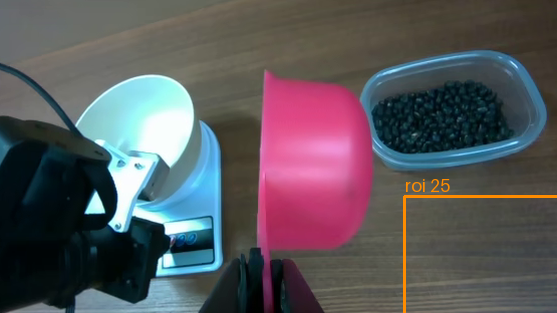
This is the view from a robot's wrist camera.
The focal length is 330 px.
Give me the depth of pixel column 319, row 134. Approx. 12.7 centimetres.
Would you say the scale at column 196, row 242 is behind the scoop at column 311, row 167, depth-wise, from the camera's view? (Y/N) Y.
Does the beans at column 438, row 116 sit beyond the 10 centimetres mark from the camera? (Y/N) Y.
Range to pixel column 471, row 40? Approx. 44.6 centimetres.
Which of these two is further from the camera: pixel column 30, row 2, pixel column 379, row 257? Pixel column 30, row 2.
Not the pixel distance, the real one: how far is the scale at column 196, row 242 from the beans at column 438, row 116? Approx. 31.2 centimetres.
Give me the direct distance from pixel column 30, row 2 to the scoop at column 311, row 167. Approx. 69.4 centimetres.
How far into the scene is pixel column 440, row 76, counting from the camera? Approx. 37.2 centimetres.
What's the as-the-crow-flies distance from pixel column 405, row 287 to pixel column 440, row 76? Approx. 23.1 centimetres.
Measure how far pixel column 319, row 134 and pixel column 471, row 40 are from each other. Approx. 42.7 centimetres.
